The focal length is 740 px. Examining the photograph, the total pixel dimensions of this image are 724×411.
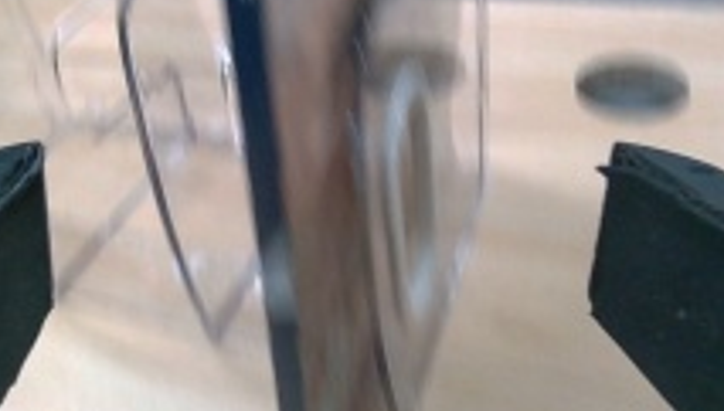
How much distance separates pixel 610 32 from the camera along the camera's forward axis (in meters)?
0.410

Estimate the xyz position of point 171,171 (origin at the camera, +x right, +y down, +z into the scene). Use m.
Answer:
(-0.096, -0.017, 0.363)

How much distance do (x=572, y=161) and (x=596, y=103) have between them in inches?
1.80

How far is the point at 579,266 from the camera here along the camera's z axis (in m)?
0.294

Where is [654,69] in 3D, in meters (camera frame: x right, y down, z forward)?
(0.142, -0.068, 0.381)

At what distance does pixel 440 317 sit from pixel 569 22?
218mm

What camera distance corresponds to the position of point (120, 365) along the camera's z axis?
0.916 ft

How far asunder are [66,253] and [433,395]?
0.580ft

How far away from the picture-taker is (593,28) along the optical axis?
16.37 inches

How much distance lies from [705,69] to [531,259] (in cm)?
15.3

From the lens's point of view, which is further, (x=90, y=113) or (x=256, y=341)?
(x=90, y=113)

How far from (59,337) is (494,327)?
17.0cm

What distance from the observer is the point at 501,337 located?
27.4 centimetres

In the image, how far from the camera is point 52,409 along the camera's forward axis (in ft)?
0.879

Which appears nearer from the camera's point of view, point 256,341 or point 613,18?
point 256,341

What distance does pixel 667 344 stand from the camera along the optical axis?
0.305 ft

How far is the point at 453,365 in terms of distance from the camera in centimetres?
26.7

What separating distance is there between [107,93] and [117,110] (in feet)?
0.077

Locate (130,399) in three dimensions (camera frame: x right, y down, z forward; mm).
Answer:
(-85, 71, 268)

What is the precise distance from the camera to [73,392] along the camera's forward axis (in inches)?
10.74
